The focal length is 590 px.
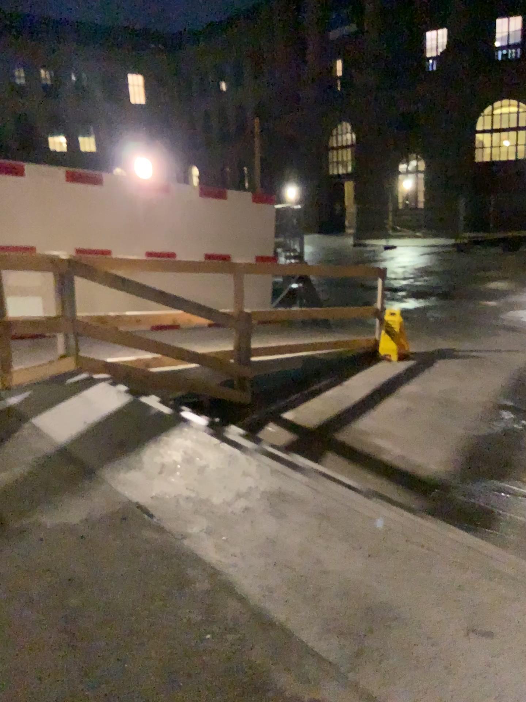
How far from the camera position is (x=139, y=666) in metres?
1.77

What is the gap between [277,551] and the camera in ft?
7.48

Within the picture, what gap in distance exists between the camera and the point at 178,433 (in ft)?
11.7

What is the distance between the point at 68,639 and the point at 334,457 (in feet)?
10.2

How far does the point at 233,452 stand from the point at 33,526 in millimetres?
1087

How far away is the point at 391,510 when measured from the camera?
9.02 ft

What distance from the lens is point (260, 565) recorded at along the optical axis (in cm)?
220

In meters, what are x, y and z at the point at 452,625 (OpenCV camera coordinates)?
(0.60, 0.89, 1.86)

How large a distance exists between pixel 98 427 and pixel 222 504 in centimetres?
138

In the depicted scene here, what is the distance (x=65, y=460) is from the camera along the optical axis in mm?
3273

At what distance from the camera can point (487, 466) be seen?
4668mm

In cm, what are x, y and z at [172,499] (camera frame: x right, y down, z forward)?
(-42, 73, 275)

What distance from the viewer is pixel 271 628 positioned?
1.88 meters

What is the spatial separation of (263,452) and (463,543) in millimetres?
1239

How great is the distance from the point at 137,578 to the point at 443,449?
343cm

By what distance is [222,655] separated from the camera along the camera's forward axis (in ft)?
5.86

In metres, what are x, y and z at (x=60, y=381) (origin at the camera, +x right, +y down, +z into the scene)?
(-1.62, 0.30, 4.73)

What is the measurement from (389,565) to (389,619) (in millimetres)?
288
